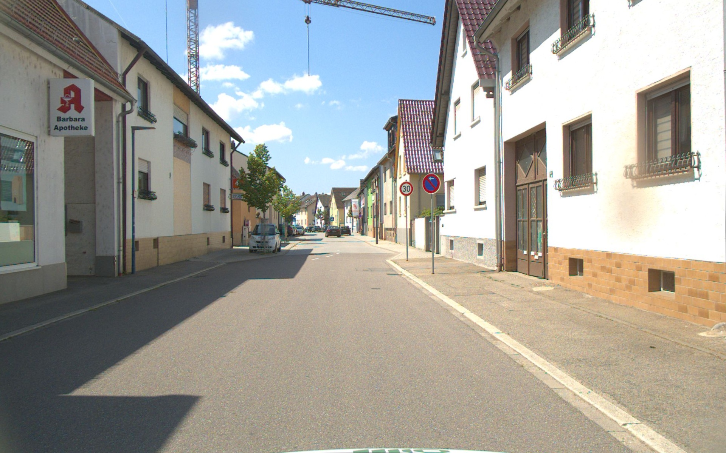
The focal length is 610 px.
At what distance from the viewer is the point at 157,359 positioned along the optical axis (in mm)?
6951

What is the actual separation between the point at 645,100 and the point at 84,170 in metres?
15.6

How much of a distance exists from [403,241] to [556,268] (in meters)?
31.4

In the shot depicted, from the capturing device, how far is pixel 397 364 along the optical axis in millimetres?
6821

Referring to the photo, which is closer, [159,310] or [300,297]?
[159,310]

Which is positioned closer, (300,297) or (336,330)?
(336,330)

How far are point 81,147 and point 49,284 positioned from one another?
600 centimetres

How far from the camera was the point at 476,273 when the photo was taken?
18378mm

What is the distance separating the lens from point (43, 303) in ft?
39.9

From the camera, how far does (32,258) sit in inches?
513

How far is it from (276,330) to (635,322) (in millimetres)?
5244

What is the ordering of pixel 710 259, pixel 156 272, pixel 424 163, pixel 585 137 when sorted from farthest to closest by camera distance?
pixel 424 163 → pixel 156 272 → pixel 585 137 → pixel 710 259

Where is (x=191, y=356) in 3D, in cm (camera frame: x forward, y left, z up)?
(717, 209, -149)

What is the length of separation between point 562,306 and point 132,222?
46.9ft

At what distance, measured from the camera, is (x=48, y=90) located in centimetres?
1358

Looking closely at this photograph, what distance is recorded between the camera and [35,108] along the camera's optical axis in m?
13.4

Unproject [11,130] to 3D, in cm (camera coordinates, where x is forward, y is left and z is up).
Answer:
(1235, 722, 179)

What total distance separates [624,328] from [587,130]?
5.21m

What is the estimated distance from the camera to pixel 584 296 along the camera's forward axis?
39.3 feet

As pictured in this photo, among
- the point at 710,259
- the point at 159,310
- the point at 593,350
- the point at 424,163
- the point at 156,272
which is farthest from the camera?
the point at 424,163

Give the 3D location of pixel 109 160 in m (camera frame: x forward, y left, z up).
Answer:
(18.14, 7.72, 1.78)

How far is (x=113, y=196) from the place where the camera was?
18.1 m

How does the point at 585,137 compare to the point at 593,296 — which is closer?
the point at 593,296
